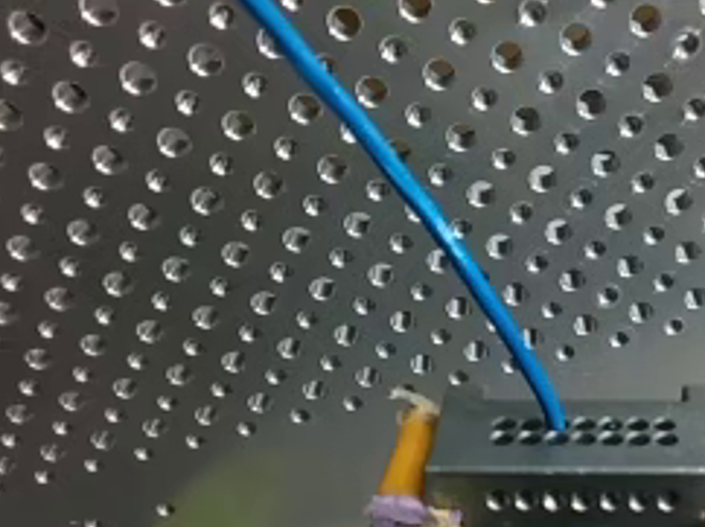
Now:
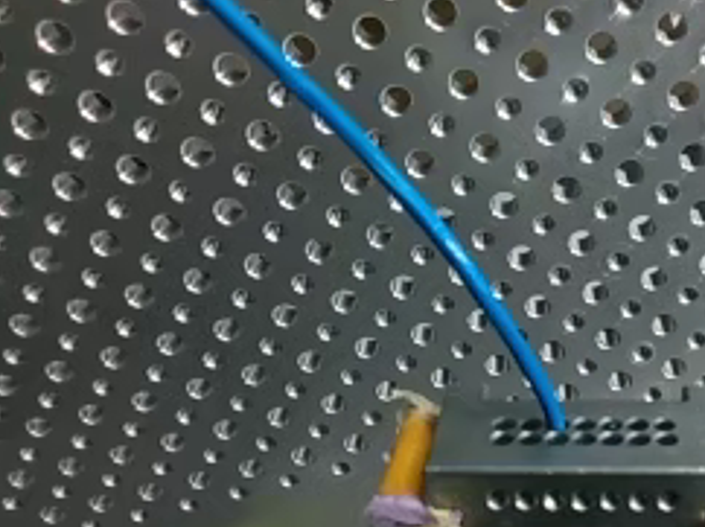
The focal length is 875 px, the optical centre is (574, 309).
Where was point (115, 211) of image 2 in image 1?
[53, 141]
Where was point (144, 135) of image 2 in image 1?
[81, 59]
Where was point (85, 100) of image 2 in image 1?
[18, 21]
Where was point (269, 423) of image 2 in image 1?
[224, 368]
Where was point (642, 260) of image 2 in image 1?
[606, 198]
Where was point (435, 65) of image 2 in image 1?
out of view
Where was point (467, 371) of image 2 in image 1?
[430, 315]
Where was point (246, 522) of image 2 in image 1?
[204, 471]
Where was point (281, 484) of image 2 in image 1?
[239, 432]
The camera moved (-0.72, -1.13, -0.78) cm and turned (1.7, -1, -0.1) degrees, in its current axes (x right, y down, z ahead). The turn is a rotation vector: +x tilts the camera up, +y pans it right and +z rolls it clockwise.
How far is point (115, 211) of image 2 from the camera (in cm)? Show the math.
Same point in image 1: (53, 141)
Lens distortion: small
Corrected for the turn = (53, 141) rotated by (-1.7, 1, 0.1) degrees = (76, 168)
Shift in y = 168 − 211 = -43 px
Pixels from centre = 168 − 309 = -141 px
Depth = (focal length × move down − pixels from centre × move ahead) ÷ shift = (875 × (-1.13) − (-141) × (-0.78)) ÷ (-43) = (-988.75 − 109.98) ÷ (-43) = -1098.73 ÷ (-43) = 25.6 cm
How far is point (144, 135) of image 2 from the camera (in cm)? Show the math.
Same point in image 1: (81, 59)
Lens distortion: small
Corrected for the turn = (81, 59) rotated by (-1.7, 1, 0.1) degrees = (105, 88)
Shift in y = 88 − 135 = -47 px
Pixels from centre = 88 − 309 = -221 px
Depth = (focal length × move down − pixels from centre × move ahead) ÷ shift = (875 × (-1.13) − (-221) × (-0.78)) ÷ (-47) = (-988.75 − 172.38) ÷ (-47) = -1161.13 ÷ (-47) = 24.7 cm
